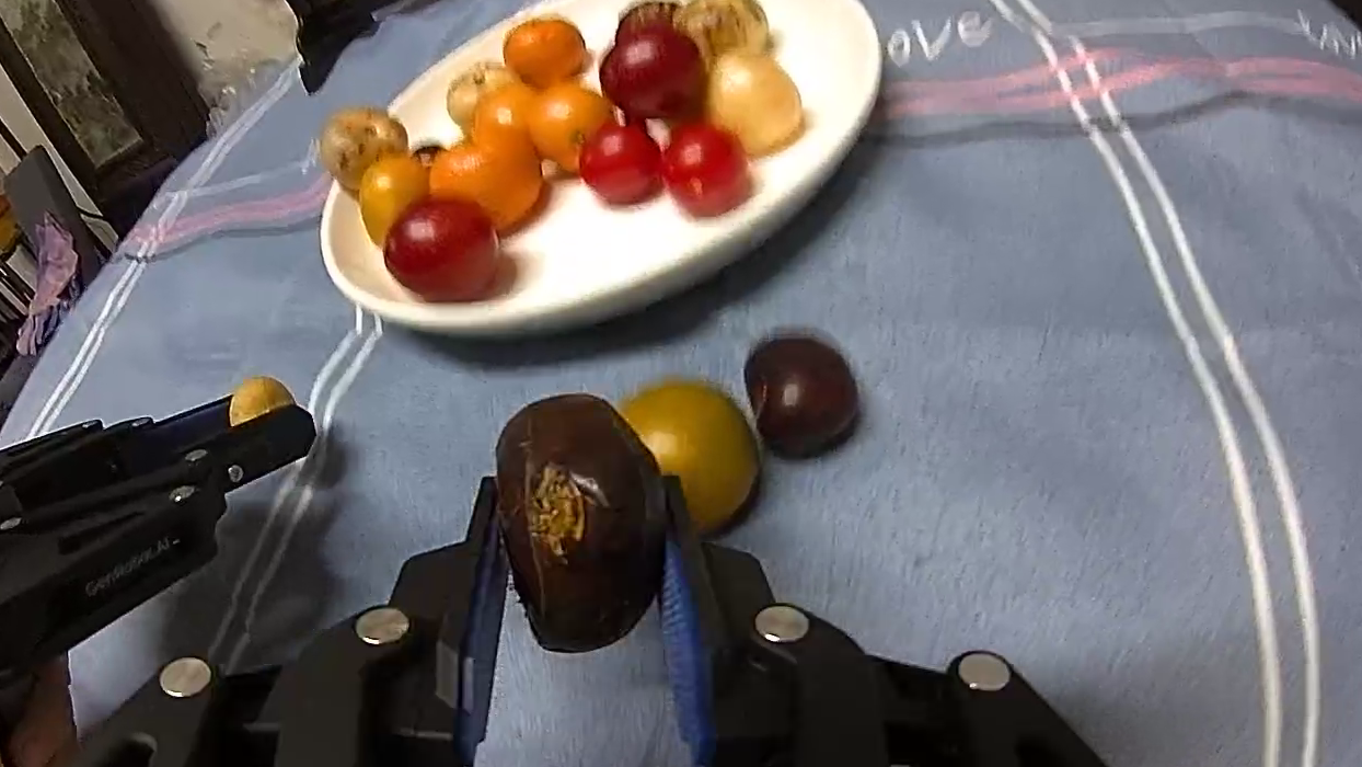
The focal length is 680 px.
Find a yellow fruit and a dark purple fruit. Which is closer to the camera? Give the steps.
Yellow fruit: at (693, 431), depth ≈ 14.6 cm
Dark purple fruit: at (578, 484), depth ≈ 10.6 cm
Compare the depths: 10.6 < 14.6
Answer: dark purple fruit
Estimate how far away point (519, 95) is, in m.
0.290
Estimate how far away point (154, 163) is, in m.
1.483
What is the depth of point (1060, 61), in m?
0.205
